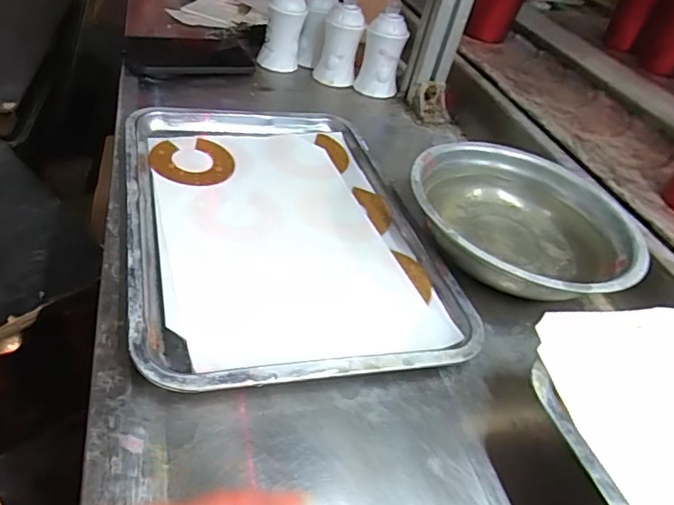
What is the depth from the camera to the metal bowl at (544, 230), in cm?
47.5
